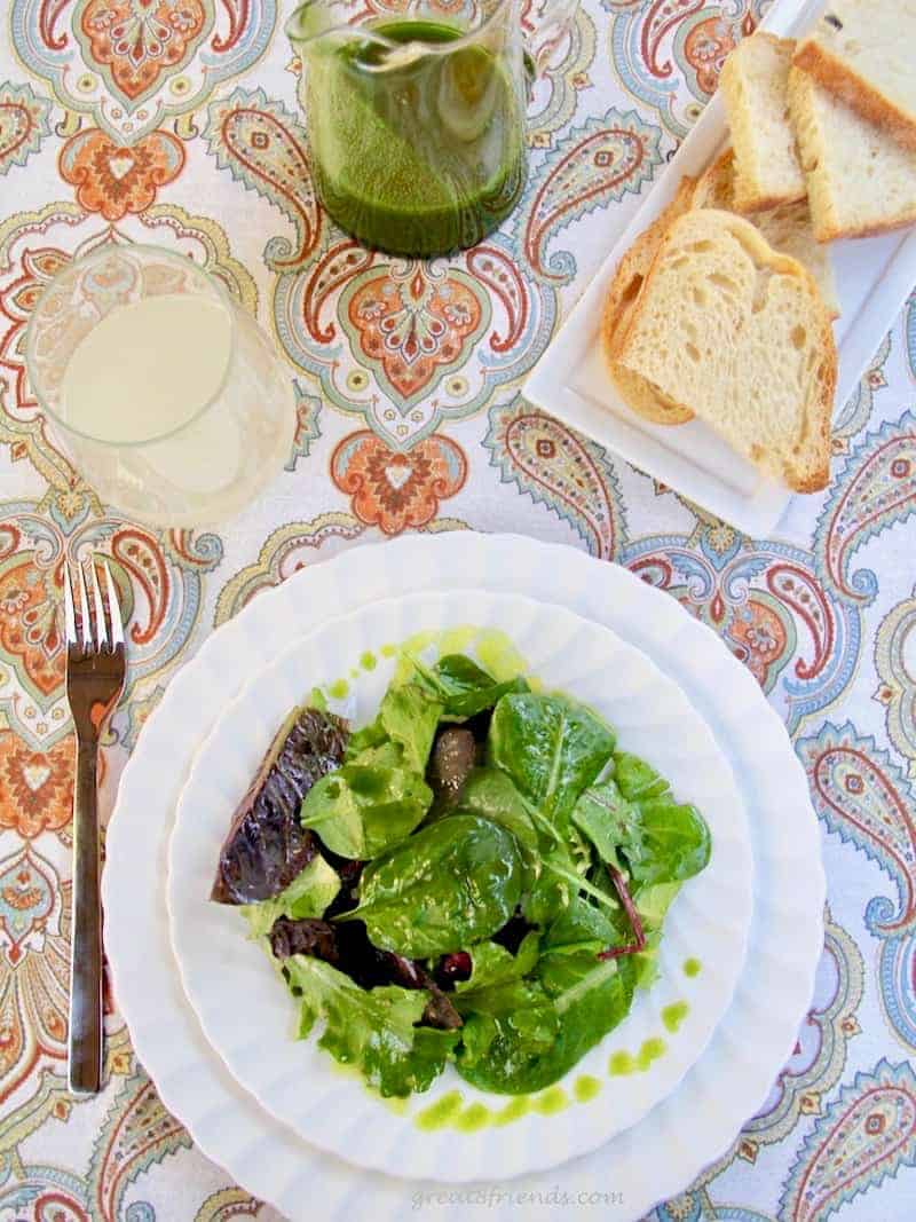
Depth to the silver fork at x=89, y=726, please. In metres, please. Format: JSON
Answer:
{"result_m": 0.626}
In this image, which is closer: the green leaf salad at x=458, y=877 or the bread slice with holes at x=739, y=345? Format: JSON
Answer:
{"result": "green leaf salad"}
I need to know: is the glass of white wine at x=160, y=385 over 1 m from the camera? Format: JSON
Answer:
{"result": false}
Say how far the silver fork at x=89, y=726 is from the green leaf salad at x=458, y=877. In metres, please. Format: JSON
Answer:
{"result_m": 0.163}
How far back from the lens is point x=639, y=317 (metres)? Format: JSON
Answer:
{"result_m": 0.622}
